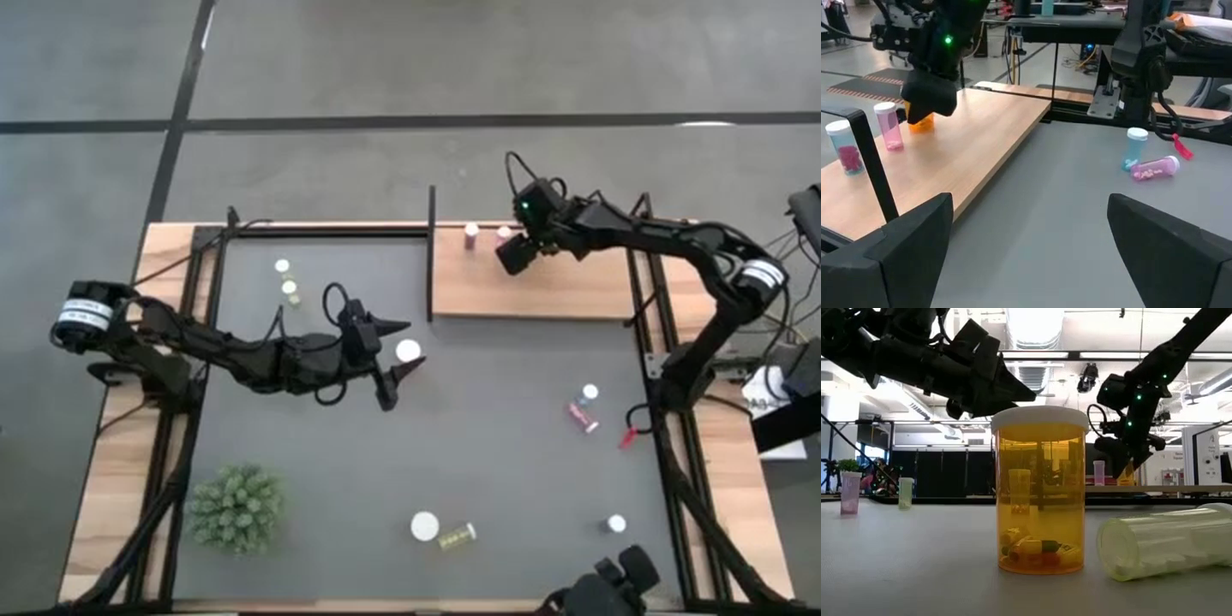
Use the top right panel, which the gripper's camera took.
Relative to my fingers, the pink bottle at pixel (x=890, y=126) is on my left.
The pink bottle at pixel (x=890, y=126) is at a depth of 0.362 meters.
